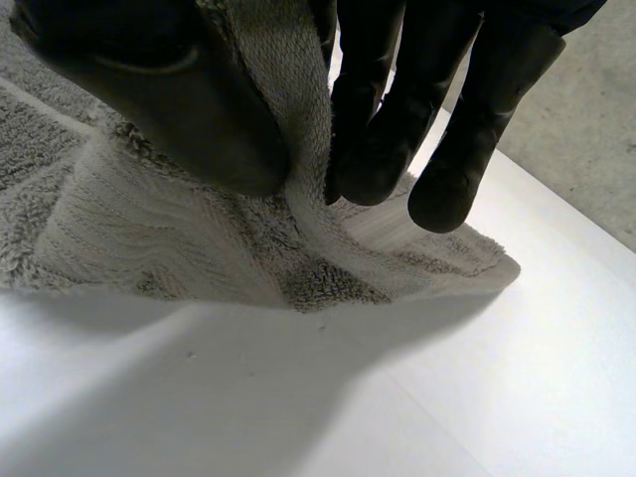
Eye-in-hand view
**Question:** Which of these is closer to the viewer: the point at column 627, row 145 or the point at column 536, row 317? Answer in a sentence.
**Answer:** The point at column 536, row 317 is in front.

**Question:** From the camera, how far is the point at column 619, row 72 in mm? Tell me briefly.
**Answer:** Around 514 mm.

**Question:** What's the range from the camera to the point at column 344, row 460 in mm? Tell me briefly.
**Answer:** 149 mm, roughly.

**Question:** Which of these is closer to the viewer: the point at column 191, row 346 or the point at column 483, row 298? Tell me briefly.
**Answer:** The point at column 191, row 346, I think.

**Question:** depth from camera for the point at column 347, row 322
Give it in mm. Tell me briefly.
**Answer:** Approximately 196 mm.

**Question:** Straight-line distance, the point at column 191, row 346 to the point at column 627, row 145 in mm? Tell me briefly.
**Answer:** Straight line: 633 mm.

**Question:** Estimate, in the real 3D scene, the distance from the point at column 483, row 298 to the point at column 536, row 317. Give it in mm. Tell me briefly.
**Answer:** Best guess: 50 mm.

